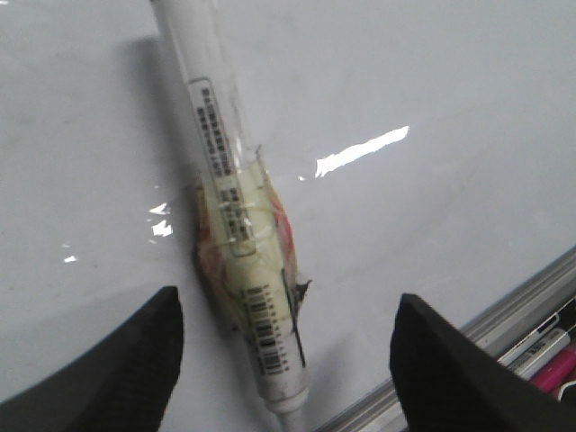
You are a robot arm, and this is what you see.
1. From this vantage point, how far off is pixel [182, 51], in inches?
4.3 in
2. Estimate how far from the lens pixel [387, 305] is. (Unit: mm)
161 mm
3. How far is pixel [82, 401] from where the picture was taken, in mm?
66 mm
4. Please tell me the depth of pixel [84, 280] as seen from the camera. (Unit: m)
0.113 m
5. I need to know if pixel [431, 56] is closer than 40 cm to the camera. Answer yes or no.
yes
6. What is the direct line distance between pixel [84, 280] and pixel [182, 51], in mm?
62 mm
